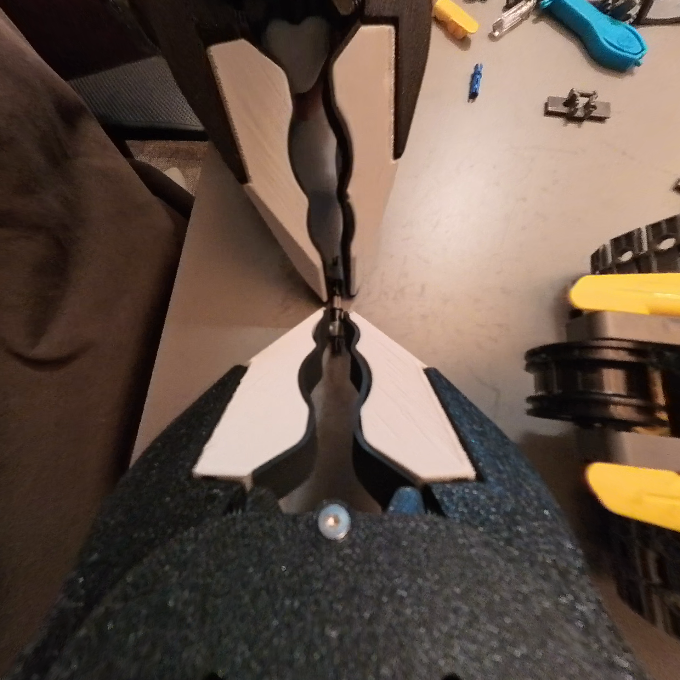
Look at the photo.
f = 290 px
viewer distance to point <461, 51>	8 in.
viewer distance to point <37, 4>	7 in.
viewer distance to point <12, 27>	6 in.
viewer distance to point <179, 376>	6 in.
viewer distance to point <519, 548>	2 in.
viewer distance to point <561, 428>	6 in.
